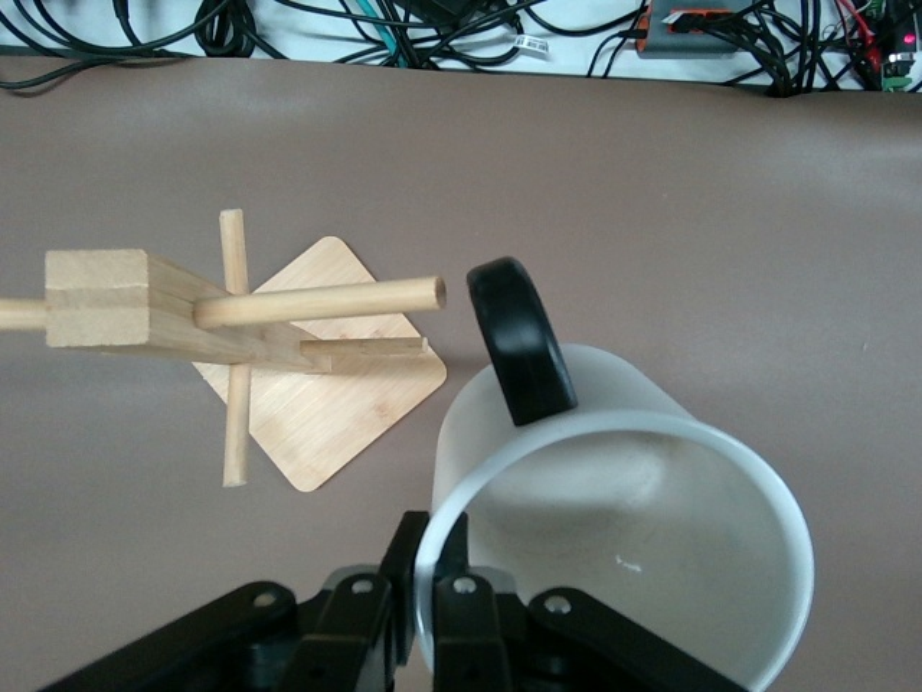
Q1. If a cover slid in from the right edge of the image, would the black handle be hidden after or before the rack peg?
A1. before

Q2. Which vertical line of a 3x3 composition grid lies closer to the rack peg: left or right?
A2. left

